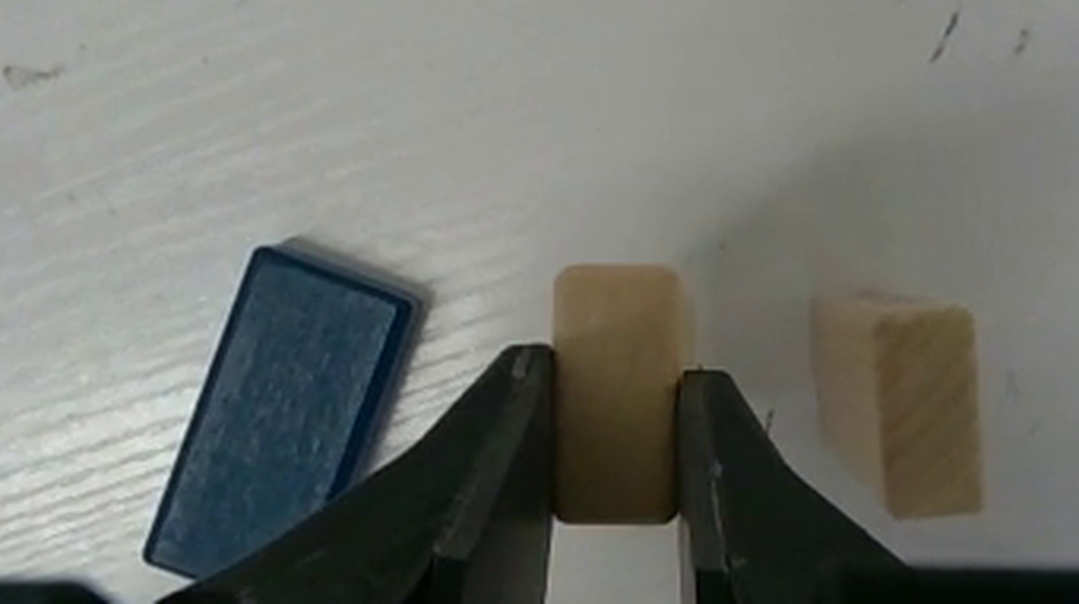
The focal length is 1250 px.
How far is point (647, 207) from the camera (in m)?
0.234
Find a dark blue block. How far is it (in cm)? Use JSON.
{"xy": [318, 339], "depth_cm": 21.8}
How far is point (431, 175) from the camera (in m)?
0.232
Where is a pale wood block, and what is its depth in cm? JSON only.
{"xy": [893, 362], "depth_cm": 17.6}
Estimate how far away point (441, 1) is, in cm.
23.2
